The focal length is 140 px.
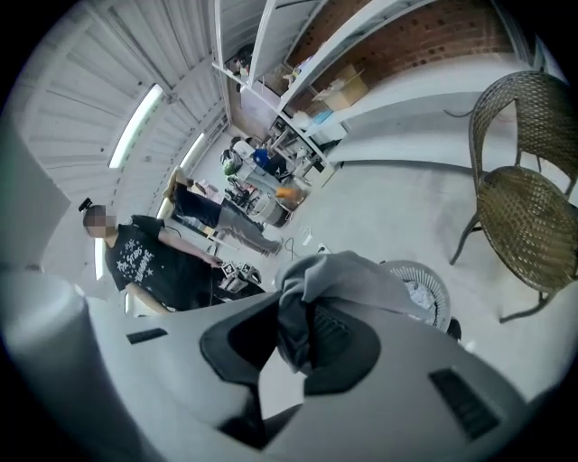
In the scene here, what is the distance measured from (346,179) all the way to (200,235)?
21.010 ft

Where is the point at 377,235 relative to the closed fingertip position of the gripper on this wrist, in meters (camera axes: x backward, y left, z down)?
(-0.747, -0.584, -0.006)

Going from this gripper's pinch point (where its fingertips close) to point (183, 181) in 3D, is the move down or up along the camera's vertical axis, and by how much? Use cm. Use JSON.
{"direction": "up", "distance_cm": 50.8}

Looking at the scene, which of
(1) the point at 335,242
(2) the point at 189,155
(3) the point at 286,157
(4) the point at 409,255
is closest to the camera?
(4) the point at 409,255

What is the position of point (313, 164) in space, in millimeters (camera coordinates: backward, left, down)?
(-1753, -281, -870)

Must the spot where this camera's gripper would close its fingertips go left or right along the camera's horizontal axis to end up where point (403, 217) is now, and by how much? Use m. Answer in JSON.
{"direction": "right", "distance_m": 0.731}

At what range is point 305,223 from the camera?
1.585 m

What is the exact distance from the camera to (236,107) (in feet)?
9.898

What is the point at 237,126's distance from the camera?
4.527 metres

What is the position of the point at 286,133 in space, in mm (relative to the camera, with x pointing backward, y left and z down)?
(-2257, 122, -1769)

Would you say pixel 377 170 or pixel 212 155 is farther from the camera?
pixel 212 155

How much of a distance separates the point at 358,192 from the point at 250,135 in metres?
5.306

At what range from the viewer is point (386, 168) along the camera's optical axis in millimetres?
1044

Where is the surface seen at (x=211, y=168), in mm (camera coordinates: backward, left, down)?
(-4743, 3266, -2411)

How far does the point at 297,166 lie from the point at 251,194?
247.4 centimetres

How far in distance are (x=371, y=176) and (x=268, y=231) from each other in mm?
1721

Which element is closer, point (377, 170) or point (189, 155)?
point (377, 170)

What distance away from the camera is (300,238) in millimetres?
1499

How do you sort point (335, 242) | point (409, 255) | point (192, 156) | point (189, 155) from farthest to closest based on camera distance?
1. point (192, 156)
2. point (189, 155)
3. point (335, 242)
4. point (409, 255)

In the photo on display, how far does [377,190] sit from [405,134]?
0.553m

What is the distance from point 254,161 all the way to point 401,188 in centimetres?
214.5

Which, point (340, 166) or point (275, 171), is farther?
point (275, 171)

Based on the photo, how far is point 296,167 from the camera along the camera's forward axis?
2649 mm

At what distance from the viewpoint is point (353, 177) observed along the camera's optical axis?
135.3 centimetres

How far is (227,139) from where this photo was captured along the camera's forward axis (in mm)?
4579

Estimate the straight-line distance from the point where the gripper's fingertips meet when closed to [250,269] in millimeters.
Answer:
820

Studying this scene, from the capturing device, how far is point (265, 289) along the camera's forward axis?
150.2 centimetres
